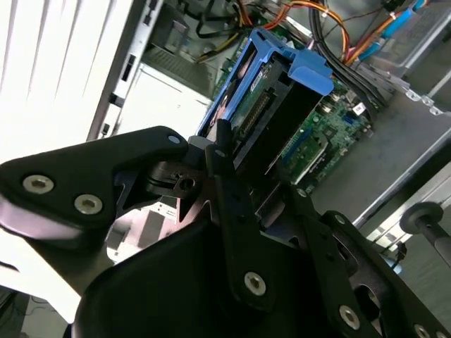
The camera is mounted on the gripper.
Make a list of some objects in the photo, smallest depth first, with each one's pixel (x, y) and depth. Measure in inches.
- green circuit board: [254, 101]; 5.2 in
- blue cable connector: [408, 13]; 12.2 in
- black cable bundle: [373, 100]; 14.2 in
- black cable bundle: [204, 17]; 14.9 in
- green circuit board: [326, 135]; 18.0 in

